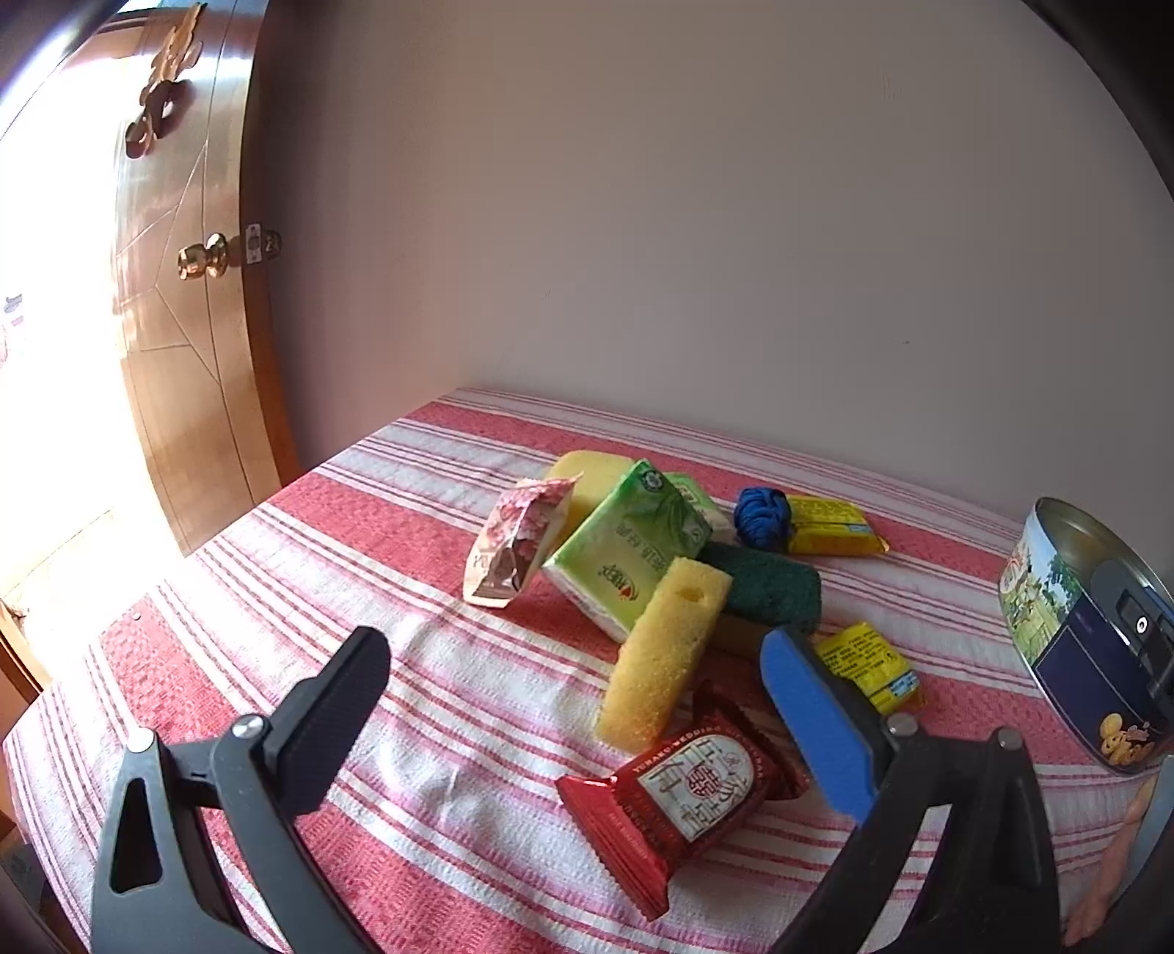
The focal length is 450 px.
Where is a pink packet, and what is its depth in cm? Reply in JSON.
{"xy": [517, 543], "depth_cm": 19.8}
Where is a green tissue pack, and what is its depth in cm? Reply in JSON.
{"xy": [632, 550], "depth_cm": 19.4}
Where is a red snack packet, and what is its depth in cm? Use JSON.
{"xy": [687, 797], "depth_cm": 11.4}
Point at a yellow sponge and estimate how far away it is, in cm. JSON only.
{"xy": [661, 653], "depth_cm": 13.3}
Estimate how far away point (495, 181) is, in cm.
39.1
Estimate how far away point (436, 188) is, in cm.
41.3
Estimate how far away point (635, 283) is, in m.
0.401
